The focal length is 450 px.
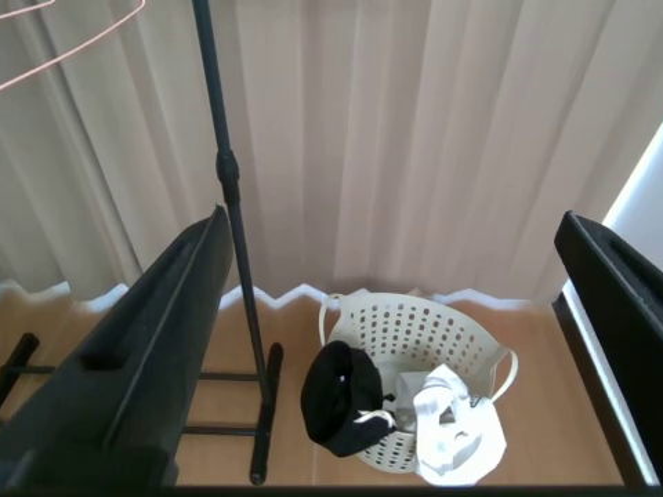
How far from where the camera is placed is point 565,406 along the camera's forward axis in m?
1.33

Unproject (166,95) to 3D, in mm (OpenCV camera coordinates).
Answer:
(-375, -349, 1053)

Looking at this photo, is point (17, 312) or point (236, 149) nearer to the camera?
point (236, 149)

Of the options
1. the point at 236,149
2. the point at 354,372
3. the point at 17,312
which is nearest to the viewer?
the point at 354,372

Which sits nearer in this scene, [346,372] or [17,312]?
[346,372]

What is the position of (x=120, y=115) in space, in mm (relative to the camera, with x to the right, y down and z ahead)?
(-502, -320, 1109)

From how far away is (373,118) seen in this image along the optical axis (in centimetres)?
111.0

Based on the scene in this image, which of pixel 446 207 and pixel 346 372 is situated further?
pixel 446 207

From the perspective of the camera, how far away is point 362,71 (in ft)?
3.33

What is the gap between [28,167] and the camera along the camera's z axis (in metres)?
1.20

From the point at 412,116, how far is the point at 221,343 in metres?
0.91

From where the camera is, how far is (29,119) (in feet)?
3.69

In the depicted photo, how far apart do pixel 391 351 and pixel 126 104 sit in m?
0.97

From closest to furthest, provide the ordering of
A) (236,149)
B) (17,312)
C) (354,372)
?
1. (354,372)
2. (236,149)
3. (17,312)

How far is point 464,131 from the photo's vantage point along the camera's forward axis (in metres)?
1.12

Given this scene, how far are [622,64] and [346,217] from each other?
787mm

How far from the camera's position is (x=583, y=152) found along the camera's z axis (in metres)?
1.14

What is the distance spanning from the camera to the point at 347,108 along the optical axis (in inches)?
42.10

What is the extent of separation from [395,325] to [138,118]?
856mm

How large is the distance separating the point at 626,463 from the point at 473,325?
23.02 inches

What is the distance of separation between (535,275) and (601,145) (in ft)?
1.71

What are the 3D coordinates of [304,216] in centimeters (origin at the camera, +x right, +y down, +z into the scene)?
(-7.7, -9.6, 135.2)

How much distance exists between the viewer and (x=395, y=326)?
1.27 m
